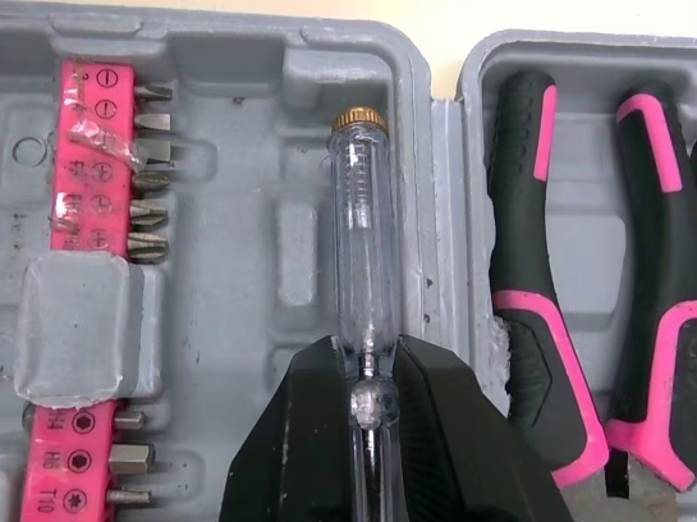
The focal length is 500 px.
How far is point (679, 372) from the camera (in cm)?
11.0
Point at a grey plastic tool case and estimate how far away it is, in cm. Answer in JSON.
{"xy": [261, 83], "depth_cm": 12.5}
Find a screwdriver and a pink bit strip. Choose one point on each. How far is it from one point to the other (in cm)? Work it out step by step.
Screwdriver: at (551, 399), depth ~ 10.7 cm
Pink bit strip: at (594, 454), depth ~ 10.5 cm
Gap across the image ~ 1.4 cm
Depth gap = 10.7 - 10.5 = 0.2 cm
Total distance = sqrt(gap across the image**2 + depth gap**2) = sqrt(1.4**2 + 0.2**2) = 1.4 cm
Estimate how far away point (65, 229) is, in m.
0.105
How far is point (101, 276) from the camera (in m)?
0.104
